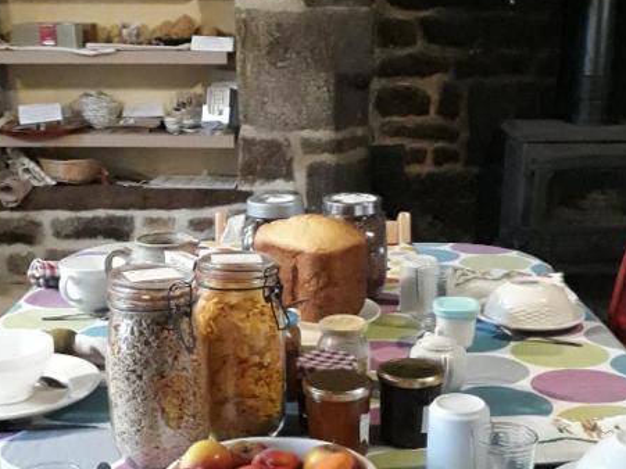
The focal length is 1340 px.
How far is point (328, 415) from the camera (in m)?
1.441
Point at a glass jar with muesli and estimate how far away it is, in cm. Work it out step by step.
Position in the image: (154, 367)
Opposite edges: (146, 265), (161, 468)
Apparent size = sqrt((161 - 146)^2 + (468 - 265)^2) = 204 px
True size: about 21.0 cm
Depth = focal length * true size / apparent size = 1340 * 21.0 / 204 = 137.9 cm
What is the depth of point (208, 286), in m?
1.438
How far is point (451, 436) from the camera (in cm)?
138.8
